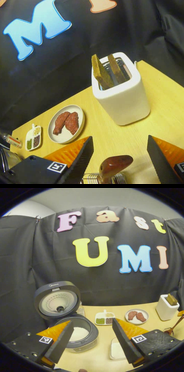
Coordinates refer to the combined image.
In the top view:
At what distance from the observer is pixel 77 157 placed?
3.64 inches

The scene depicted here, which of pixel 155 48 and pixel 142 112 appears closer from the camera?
pixel 142 112

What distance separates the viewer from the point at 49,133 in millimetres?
435

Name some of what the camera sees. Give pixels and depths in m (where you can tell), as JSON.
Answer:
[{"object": "white toaster", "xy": [121, 96], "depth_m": 0.238}, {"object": "cooker", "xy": [2, 159]}, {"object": "dark wooden spoon", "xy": [112, 166], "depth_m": 0.091}, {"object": "small bottle", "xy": [9, 139]}]

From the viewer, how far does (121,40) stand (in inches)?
22.18

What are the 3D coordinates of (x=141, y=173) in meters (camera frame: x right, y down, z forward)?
(0.103, 0.231, 0.183)

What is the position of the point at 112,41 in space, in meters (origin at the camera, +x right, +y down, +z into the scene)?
(0.099, -0.326, 0.559)

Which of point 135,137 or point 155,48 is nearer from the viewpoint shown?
point 135,137

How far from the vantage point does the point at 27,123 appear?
0.667 m

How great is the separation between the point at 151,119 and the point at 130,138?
89 millimetres

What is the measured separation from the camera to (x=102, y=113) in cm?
40.9

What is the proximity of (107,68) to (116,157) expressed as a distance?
0.854 ft

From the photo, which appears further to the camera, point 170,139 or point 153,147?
point 170,139

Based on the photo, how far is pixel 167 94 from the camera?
0.316 meters

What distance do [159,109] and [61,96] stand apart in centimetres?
54.7

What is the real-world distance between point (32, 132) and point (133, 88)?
606 mm

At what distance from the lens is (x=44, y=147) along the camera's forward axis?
1.400 feet

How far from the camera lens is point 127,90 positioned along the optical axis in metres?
0.227
